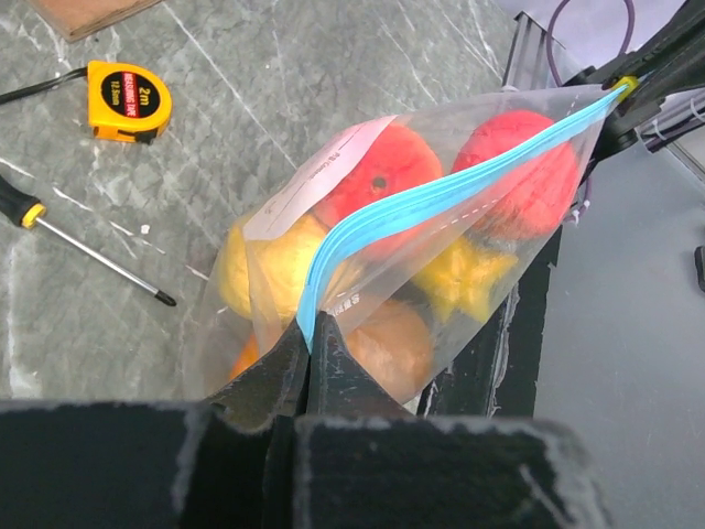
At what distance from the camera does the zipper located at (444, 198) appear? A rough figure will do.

16 centimetres.

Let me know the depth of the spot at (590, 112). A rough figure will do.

22 centimetres.

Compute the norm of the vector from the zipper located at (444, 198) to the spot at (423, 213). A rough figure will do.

1 centimetre.

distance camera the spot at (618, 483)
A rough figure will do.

48 centimetres.

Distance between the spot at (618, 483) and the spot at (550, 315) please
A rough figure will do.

18 centimetres.

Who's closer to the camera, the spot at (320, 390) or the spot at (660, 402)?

The spot at (320, 390).

